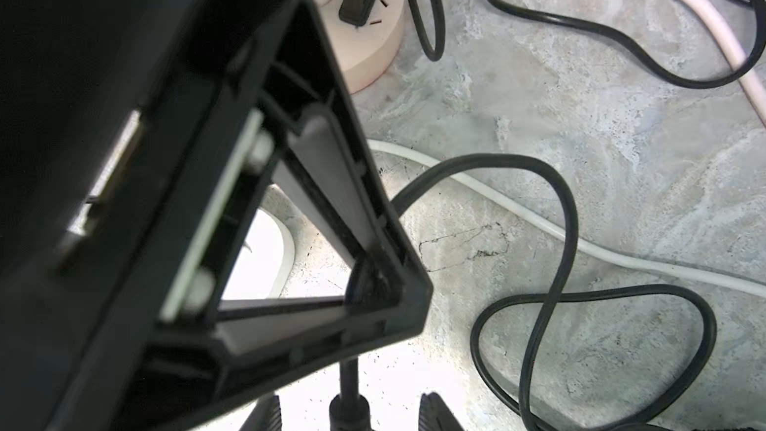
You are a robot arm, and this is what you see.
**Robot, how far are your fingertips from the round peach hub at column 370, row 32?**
Approx. 0.199 m

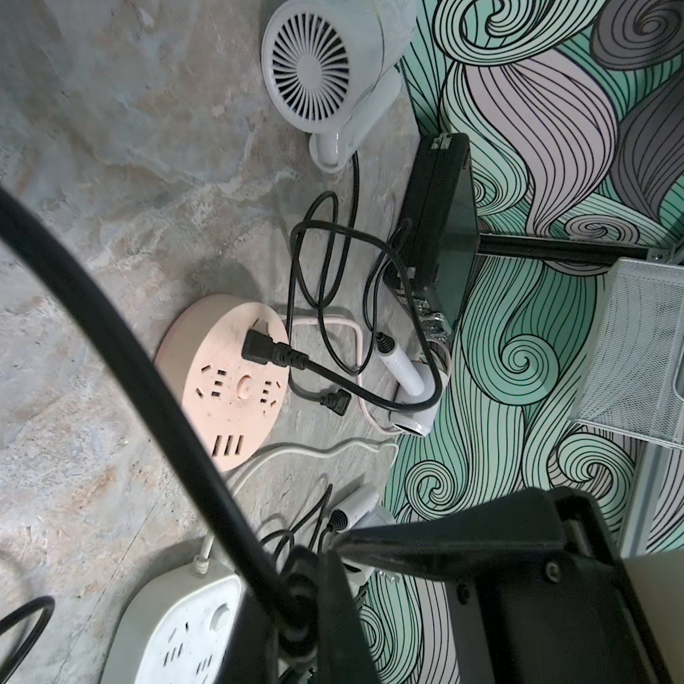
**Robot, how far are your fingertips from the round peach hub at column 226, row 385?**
Approx. 0.153 m

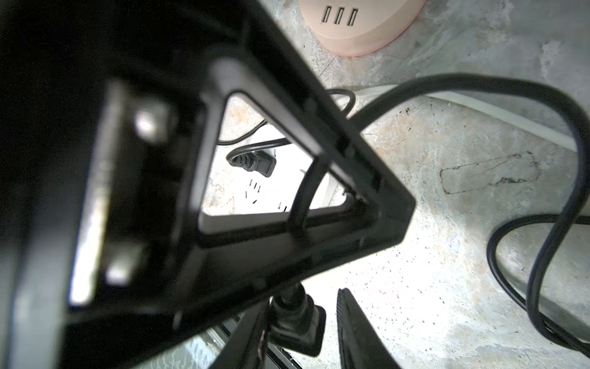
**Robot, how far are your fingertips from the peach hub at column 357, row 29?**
Approx. 0.182 m

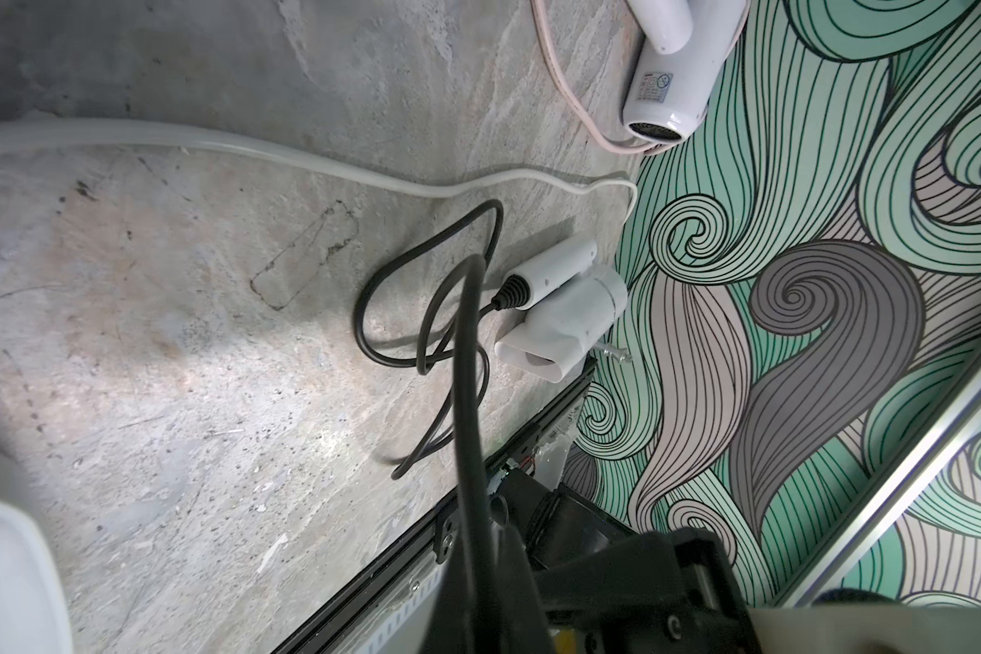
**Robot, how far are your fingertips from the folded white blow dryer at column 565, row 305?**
Approx. 0.260 m

